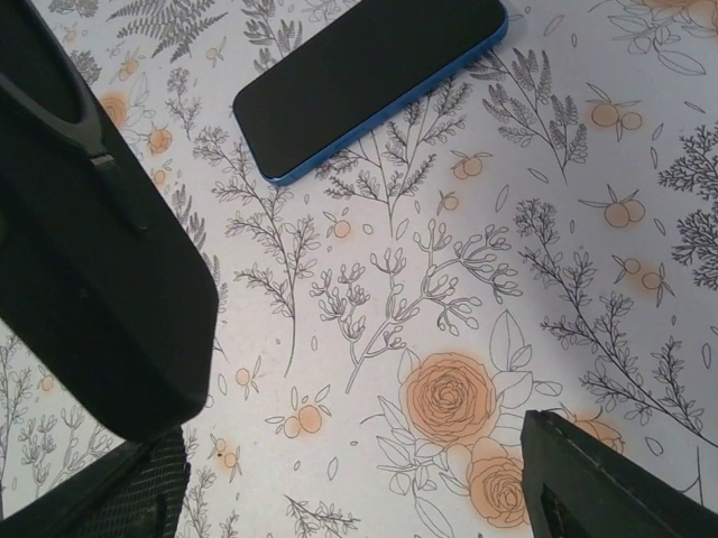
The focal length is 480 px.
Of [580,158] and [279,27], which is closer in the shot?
[580,158]

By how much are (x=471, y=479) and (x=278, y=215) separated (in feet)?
0.517

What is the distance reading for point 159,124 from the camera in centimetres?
30.6

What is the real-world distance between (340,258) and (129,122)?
0.187 m

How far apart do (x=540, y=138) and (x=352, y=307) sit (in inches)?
4.59

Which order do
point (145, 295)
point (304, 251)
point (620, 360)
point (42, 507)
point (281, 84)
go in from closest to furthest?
point (42, 507), point (145, 295), point (620, 360), point (304, 251), point (281, 84)

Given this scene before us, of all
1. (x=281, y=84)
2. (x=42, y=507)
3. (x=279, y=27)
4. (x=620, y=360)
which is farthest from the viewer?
(x=279, y=27)

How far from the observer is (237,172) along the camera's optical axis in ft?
0.903

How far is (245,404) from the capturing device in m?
0.236

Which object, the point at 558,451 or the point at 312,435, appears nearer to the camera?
the point at 558,451

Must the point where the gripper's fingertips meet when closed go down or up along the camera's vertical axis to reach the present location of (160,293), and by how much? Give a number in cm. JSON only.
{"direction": "up", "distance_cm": 3.0}

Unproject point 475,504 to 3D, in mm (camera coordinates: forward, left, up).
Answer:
(192, -46, -95)

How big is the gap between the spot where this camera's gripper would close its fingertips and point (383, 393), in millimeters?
123

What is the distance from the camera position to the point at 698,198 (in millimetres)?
194

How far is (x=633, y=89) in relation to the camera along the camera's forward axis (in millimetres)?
214

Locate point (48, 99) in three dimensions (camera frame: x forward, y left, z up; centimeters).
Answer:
(8.4, 5.5, 3.0)

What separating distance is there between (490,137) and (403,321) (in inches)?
3.80

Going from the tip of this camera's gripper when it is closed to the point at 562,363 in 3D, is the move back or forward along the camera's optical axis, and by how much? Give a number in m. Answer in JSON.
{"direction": "forward", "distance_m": 0.100}

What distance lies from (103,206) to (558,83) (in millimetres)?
212

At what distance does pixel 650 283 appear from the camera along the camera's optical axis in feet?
0.631

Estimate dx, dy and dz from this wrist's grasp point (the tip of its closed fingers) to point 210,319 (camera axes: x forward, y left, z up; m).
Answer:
(0.011, 0.033, 0.023)

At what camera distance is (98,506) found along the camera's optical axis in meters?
0.064

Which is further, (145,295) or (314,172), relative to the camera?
(314,172)

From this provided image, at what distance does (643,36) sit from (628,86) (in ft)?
0.085

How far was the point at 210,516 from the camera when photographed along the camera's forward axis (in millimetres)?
227

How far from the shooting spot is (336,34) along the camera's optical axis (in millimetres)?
266

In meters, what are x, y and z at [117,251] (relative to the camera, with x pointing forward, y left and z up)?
(0.080, 0.041, 0.003)
